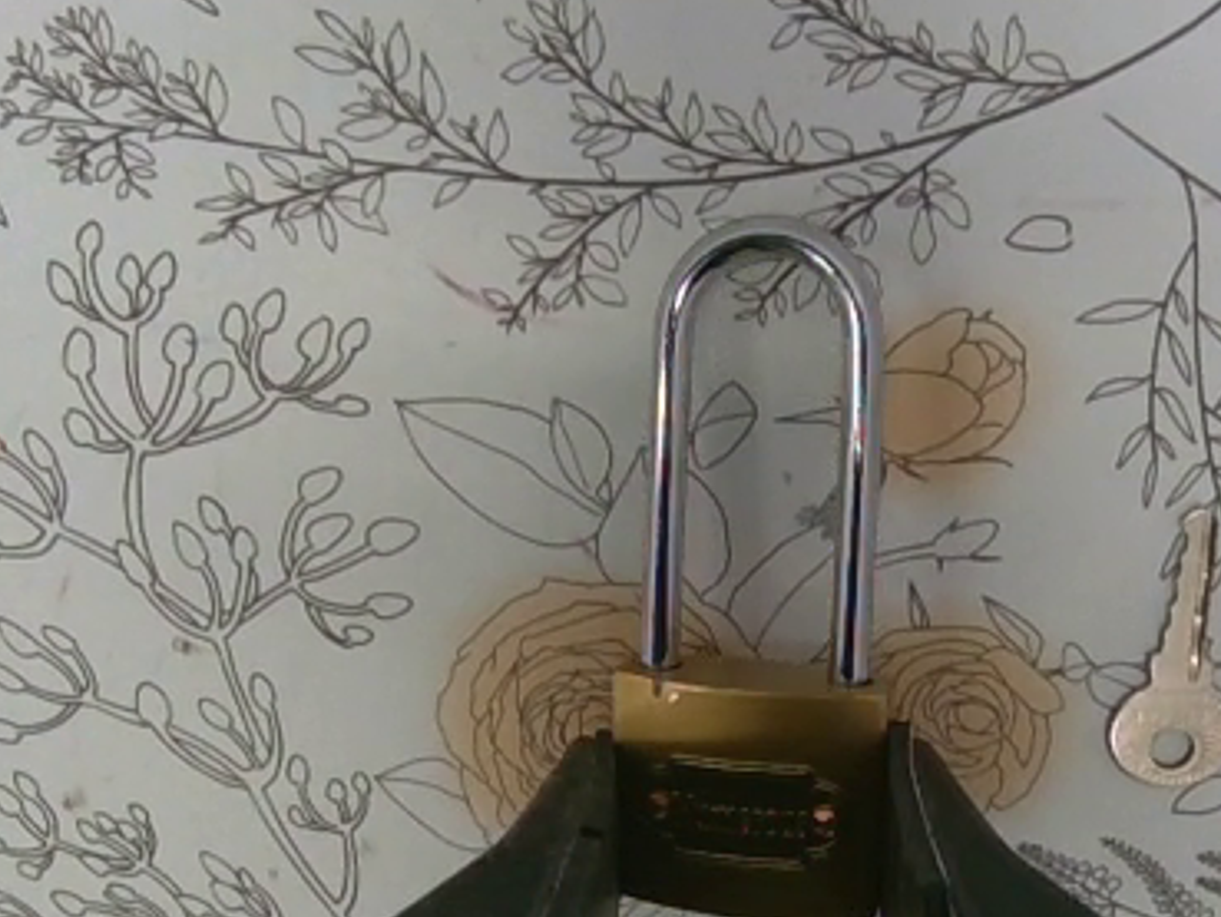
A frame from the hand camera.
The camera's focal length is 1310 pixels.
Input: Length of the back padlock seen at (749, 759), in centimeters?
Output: 7.5cm
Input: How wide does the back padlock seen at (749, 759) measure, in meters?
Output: 0.025m
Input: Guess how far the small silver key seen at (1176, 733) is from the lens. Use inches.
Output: 6.2in
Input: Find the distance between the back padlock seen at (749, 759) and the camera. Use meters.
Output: 0.139m
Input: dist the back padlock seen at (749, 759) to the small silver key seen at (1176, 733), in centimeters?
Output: 5.4cm
